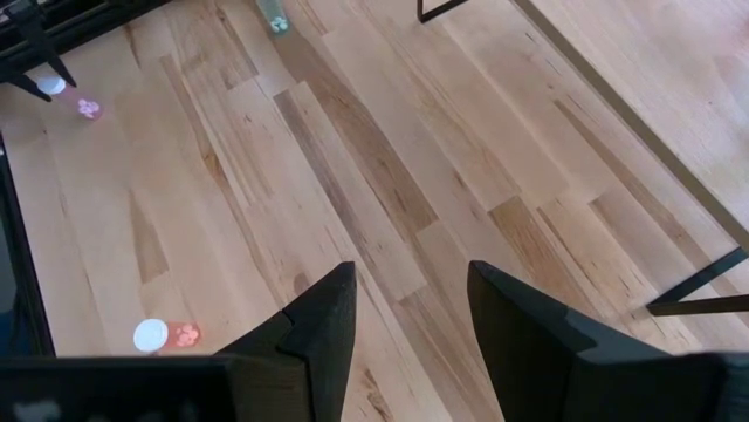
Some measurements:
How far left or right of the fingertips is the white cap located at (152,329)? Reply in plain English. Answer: Estimate: 203 mm left.
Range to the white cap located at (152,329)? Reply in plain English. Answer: The white cap located at (152,329) sits about 315 mm away.
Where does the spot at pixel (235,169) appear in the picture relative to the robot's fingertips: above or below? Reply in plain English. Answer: In the picture, the spot at pixel (235,169) is above the robot's fingertips.
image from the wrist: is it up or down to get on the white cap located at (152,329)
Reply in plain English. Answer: The gripper should go down.
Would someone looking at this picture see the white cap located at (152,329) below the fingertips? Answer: Yes.
